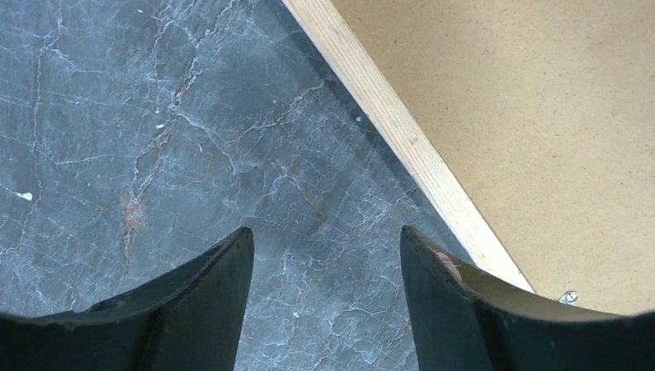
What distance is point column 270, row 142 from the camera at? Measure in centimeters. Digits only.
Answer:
17.6
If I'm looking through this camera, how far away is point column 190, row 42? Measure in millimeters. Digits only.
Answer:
164
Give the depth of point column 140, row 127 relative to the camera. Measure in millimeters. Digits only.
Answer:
176
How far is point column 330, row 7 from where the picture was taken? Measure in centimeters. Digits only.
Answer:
14.0
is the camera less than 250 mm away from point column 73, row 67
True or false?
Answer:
true
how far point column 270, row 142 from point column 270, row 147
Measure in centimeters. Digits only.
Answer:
0.3
